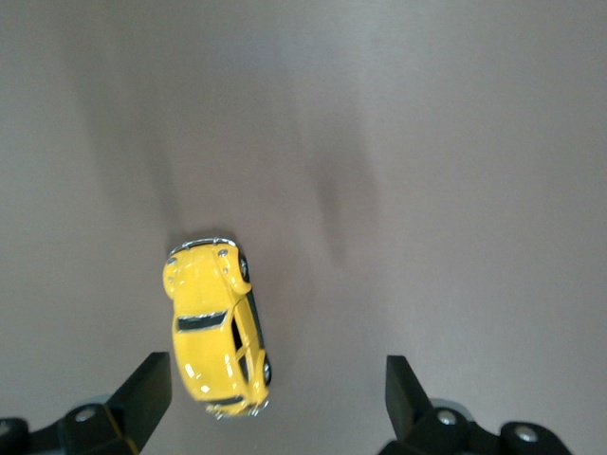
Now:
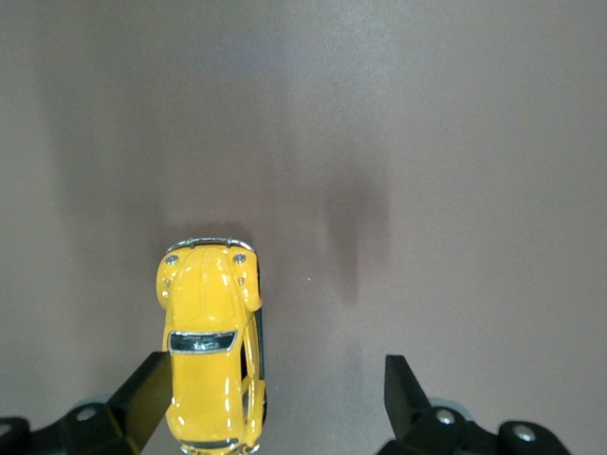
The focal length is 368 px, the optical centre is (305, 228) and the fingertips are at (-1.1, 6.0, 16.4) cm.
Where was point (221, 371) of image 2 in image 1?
[218, 343]
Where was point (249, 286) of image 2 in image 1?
[234, 274]
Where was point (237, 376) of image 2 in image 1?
[231, 346]
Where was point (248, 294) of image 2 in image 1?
[234, 280]
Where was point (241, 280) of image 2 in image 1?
[225, 270]
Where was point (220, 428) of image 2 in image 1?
[226, 389]
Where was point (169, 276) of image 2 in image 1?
[171, 274]
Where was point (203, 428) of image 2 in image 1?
[213, 389]
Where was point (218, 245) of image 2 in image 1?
[207, 244]
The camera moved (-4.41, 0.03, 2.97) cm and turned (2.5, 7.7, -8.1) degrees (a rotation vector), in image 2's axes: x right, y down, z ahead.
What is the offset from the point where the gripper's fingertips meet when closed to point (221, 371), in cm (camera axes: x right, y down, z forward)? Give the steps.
Same point in image 1: (218, 343)
Lens distortion: small
Without the rotation = (218, 343) rotated by (-2.5, -7.7, 8.1) degrees = (144, 349)
Parallax in x = 144 - 221 = -77 px
Pixels from centre = 144 - 305 = -161 px
Depth = (focal length * move right - pixels from centre * move ahead) / parallax = (368 * (-4.41) - (-161) * 2.97) / (-77) = (-1622.88 - (-478.17)) / (-77) = -1144.71 / (-77) = 14.9 cm
Right of the camera = (x - centre x) * depth / focal length = (221 - 305) * 14.9 / 368 = -3.4 cm
Down from the camera = (y - centre y) * depth / focal length = (371 - 228) * 14.9 / 368 = 5.8 cm
Offset = (right, down, depth) - fingertips = (-3.4, 5.8, 14.9) - (-1.1, 6.0, 16.4) = (-2.3, -0.2, -1.5) cm
Between the fingers? maybe
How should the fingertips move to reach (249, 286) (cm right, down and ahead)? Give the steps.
Same point in image 1: (234, 274)
Lens distortion: small
Without the rotation = (234, 274) rotated by (-2.5, -7.7, 8.1) degrees = (173, 278)
Parallax in x = 173 - 249 = -76 px
Pixels from centre = 173 - 305 = -132 px
Depth = (focal length * move right - pixels from centre * move ahead) / parallax = (368 * (-4.41) - (-132) * 2.97) / (-76) = (-1622.88 - (-392.04)) / (-76) = -1230.84 / (-76) = 16.2 cm
Right of the camera = (x - centre x) * depth / focal length = (249 - 305) * 16.2 / 368 = -2.5 cm
Down from the camera = (y - centre y) * depth / focal length = (286 - 228) * 16.2 / 368 = 2.6 cm
Offset = (right, down, depth) - fingertips = (-2.5, 2.6, 16.2) - (-1.1, 6.0, 16.4) = (-1.4, -3.4, -0.2) cm
Between the fingers? no
